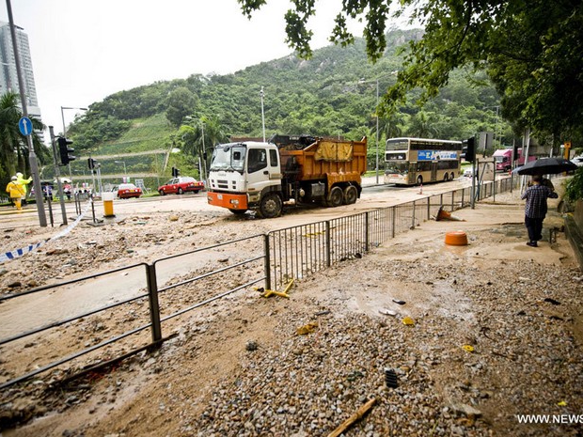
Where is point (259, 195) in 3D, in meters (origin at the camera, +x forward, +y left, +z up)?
(11.97, 1.17, 0.89)

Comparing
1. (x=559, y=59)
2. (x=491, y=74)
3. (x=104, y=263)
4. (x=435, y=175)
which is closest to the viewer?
(x=559, y=59)

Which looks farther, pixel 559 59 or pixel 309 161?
pixel 309 161

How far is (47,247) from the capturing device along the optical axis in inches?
351

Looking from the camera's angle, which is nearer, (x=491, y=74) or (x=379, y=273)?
(x=379, y=273)

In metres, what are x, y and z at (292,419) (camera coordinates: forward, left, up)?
(2.46, -0.01, -1.57)

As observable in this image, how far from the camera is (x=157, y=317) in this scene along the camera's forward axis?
3673 mm

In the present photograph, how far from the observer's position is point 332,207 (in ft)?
50.3

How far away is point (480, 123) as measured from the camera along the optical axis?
69890 mm

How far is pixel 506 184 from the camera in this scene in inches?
791

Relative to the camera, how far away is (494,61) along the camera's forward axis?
7.90m

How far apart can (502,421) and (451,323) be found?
5.01 ft

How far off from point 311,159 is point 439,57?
8731mm

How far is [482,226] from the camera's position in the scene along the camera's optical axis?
9947mm

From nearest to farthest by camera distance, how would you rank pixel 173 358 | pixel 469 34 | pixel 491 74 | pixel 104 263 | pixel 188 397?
1. pixel 188 397
2. pixel 173 358
3. pixel 469 34
4. pixel 104 263
5. pixel 491 74

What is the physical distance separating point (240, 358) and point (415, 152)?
2666 centimetres

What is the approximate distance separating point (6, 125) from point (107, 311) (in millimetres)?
42128

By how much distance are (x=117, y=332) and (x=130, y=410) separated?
5.92 feet

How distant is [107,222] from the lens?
12.9m

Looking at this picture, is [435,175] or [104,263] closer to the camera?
[104,263]

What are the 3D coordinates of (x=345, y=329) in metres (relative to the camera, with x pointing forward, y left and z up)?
(3.71, -0.64, -1.31)

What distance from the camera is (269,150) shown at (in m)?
12.1

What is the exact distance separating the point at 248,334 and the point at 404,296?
234 cm
